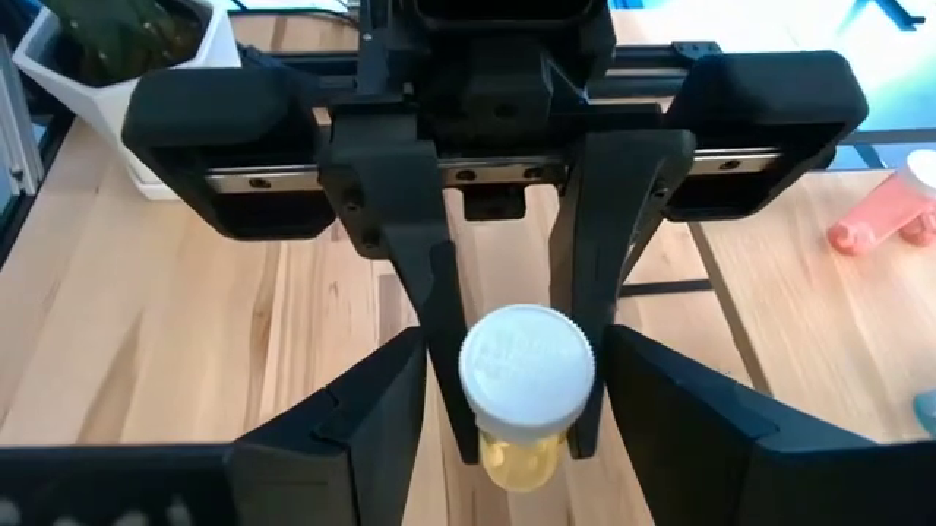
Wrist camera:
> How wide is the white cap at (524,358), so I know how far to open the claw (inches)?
1 in.
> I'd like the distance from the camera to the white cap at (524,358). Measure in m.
0.09 m.
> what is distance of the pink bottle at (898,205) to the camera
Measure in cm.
25 cm.
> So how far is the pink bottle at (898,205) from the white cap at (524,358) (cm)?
27 cm.
